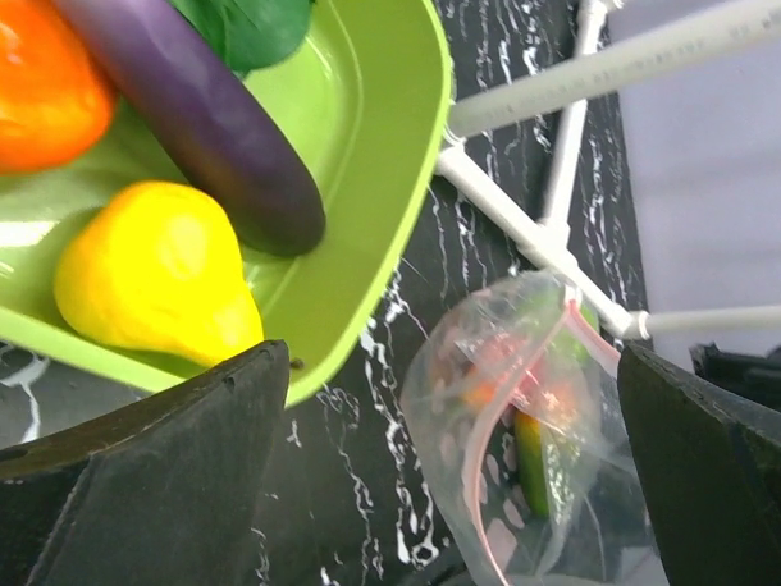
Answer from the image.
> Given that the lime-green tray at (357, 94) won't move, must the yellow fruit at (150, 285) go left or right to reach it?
right
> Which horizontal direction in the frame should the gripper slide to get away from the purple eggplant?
right
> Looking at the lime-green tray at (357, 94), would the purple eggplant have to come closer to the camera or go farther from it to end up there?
farther
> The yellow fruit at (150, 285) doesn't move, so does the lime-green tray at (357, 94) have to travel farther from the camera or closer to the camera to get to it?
closer
